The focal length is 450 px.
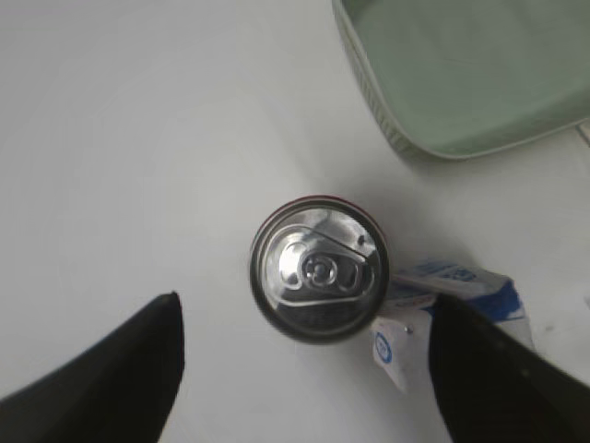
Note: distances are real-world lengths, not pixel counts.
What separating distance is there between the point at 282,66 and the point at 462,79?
0.127 metres

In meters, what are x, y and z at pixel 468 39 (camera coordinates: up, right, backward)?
(0.120, 0.121, -0.323)

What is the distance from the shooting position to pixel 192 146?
0.323 meters

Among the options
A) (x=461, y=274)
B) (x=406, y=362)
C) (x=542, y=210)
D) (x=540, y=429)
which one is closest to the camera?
(x=540, y=429)

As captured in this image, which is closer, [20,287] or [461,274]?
[461,274]

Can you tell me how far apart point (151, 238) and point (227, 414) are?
0.132m

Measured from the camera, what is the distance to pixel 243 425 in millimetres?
311

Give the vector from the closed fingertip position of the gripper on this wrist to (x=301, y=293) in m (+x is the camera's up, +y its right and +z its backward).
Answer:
(0.001, -0.001, -0.046)

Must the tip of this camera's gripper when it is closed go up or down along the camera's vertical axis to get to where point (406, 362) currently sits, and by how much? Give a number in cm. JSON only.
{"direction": "down", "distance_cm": 3.5}

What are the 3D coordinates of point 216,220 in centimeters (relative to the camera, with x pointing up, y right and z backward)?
(-0.8, -5.8, -31.9)

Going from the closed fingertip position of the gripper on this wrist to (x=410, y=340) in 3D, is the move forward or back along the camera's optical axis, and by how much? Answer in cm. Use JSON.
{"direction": "forward", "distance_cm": 8.0}

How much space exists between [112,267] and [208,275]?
0.222 ft

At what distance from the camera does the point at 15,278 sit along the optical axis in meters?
0.321

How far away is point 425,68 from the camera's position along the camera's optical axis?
32.2cm

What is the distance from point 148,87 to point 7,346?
207 millimetres

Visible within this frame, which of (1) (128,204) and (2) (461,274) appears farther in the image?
(1) (128,204)

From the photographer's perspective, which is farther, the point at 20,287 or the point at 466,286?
the point at 20,287

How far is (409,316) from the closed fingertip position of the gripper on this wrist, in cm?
9.6

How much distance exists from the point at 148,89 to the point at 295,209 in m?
0.211

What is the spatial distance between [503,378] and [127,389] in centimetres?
6.9

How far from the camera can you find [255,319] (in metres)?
0.314

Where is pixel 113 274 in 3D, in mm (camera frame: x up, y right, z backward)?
(-46, -129, -319)

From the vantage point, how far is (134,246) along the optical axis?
320 millimetres

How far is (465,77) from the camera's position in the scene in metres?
0.320

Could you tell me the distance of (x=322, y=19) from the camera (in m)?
0.328

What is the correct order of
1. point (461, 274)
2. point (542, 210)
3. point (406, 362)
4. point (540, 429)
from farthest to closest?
point (542, 210)
point (461, 274)
point (406, 362)
point (540, 429)

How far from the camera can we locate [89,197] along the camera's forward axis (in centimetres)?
32.3
